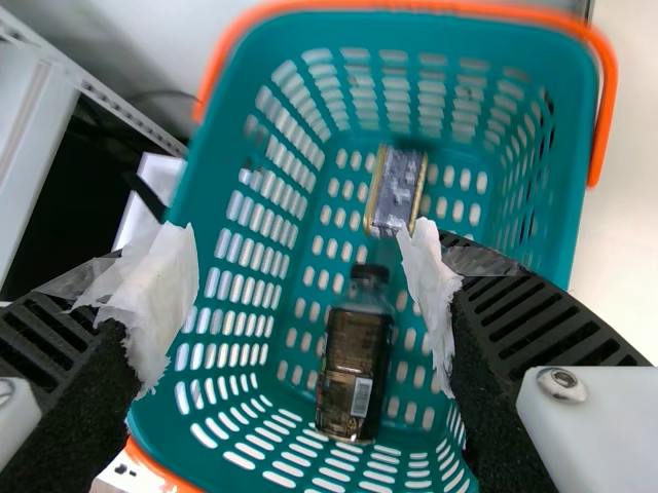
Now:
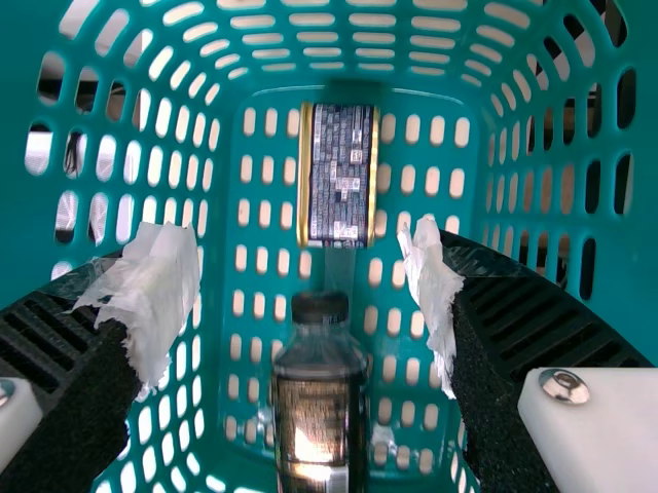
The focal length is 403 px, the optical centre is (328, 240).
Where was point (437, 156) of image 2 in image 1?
[463, 195]
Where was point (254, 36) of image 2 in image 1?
[360, 103]
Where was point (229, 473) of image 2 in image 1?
[276, 399]
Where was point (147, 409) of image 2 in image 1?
[242, 316]
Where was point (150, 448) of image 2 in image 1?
[236, 346]
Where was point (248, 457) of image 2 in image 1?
[291, 395]
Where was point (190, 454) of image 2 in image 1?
[253, 372]
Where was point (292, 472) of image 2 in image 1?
[331, 378]
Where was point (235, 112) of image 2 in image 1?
[333, 151]
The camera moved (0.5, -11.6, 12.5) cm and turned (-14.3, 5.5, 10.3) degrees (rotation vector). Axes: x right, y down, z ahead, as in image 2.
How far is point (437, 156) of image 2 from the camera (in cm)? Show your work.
In image 1: (463, 195)
Lens distortion: small
Corrected for the turn = (463, 195) rotated by (14.3, -5.5, -10.3) degrees = (409, 69)
Parallax in y = 69 - 156 = -87 px
Pixels from centre = 69 - 240 = -171 px
Depth = (focal length · move down - pixels from centre · move ahead) / parallax = (403 · (-11.6) - (-171) · 12.5) / (-87) = (-4674.8 - (-2137.5)) / (-87) = -2537.3 / (-87) = 29.2 cm
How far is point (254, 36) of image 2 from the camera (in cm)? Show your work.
In image 1: (360, 103)
Lens distortion: small
Corrected for the turn = (360, 103) rotated by (14.3, -5.5, -10.3) degrees = (285, -22)
Parallax in y = -22 - 36 = -58 px
Pixels from centre = -22 - 240 = -262 px
Depth = (focal length · move down - pixels from centre · move ahead) / parallax = (403 · (-11.6) - (-262) · 12.5) / (-58) = (-4674.8 - (-3275)) / (-58) = -1399.8 / (-58) = 24.1 cm
